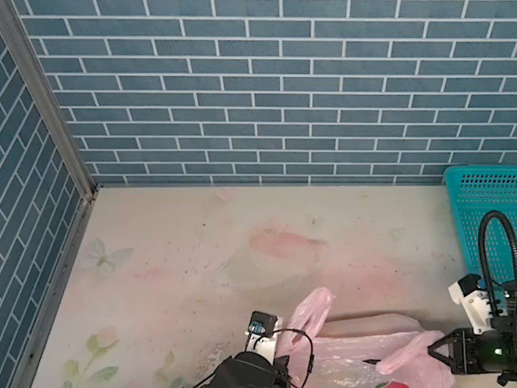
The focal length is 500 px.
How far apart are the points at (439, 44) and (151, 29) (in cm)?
56.2
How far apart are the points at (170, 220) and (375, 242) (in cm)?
48.4
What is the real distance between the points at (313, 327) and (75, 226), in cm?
74.8
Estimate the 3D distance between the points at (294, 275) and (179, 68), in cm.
49.1
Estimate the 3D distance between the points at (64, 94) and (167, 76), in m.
0.235
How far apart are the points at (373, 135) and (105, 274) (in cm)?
66.9
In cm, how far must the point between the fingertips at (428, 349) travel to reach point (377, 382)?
10.6
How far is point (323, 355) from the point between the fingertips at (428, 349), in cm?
17.1
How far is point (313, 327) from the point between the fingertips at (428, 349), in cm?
19.6
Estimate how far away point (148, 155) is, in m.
1.208
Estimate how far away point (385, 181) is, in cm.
127.0
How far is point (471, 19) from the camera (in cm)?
95.1
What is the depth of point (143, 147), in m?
1.192
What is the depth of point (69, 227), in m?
1.212
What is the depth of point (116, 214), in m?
1.203
